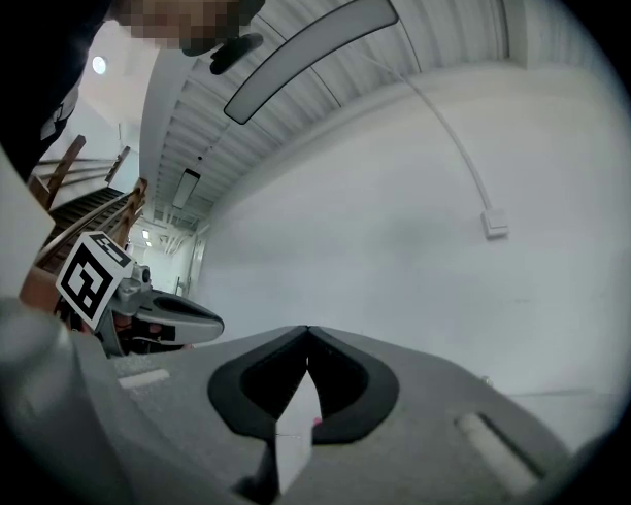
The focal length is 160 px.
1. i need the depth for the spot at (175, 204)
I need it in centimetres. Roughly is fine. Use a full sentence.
Measured from the camera, the spot at (175, 204) is 208 cm away.
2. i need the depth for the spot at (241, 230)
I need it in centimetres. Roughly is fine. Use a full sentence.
Measured from the camera, the spot at (241, 230) is 150 cm away.
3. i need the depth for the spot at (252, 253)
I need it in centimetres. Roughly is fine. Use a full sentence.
Measured from the camera, the spot at (252, 253) is 126 cm away.
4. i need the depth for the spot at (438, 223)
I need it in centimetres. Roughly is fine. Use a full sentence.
Measured from the camera, the spot at (438, 223) is 51 cm away.
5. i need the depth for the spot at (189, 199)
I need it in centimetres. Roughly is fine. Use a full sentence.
Measured from the camera, the spot at (189, 199) is 245 cm away.
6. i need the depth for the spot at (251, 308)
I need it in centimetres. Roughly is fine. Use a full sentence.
Measured from the camera, the spot at (251, 308) is 109 cm away.
